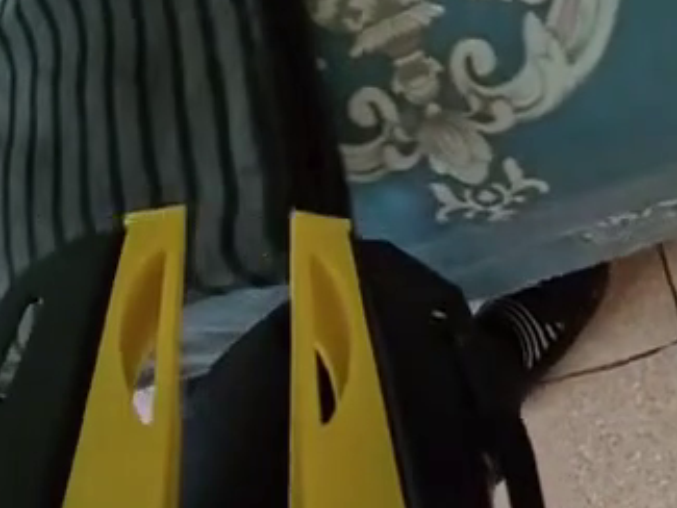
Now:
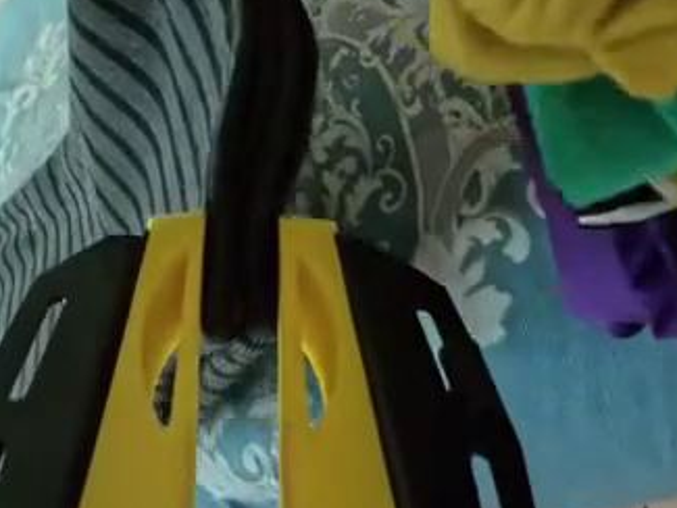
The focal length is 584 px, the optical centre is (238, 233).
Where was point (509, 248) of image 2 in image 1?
out of view
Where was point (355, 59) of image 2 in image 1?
out of view
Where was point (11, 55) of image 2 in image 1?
out of view
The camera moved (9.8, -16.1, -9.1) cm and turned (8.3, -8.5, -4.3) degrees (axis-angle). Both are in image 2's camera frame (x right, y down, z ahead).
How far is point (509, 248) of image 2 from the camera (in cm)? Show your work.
In image 1: out of view, so can't triangulate
Depth by eye: about 27.9 cm
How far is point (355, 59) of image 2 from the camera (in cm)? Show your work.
In image 1: out of view, so can't triangulate
Depth by eye: about 40.6 cm
